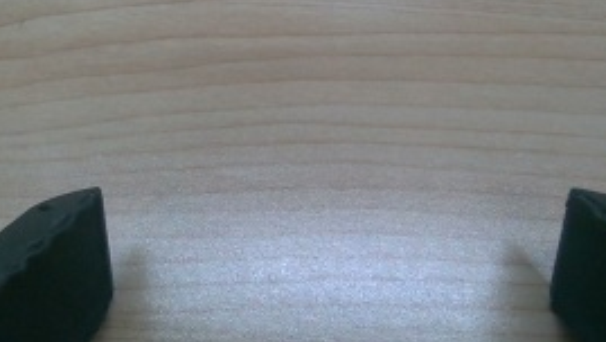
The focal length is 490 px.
Input: whats closer to the camera the spot at pixel (413, 237) or the spot at pixel (7, 264)
Output: spot at pixel (7, 264)
Input: The spot at pixel (332, 160) nearer to the lens than the spot at pixel (120, 340)?
Output: no
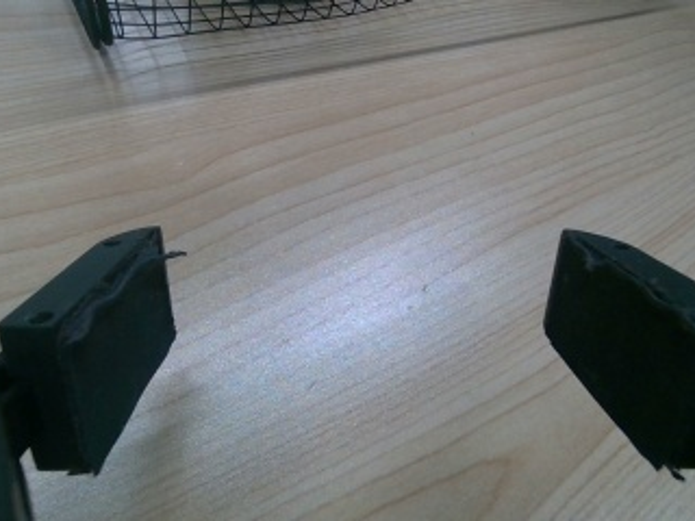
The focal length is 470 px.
Input: whats closer to the camera the spot at pixel (226, 207) or the spot at pixel (517, 161)
Output: spot at pixel (226, 207)
Input: The spot at pixel (311, 51) nearer to the lens than the spot at pixel (231, 452)?
Output: no
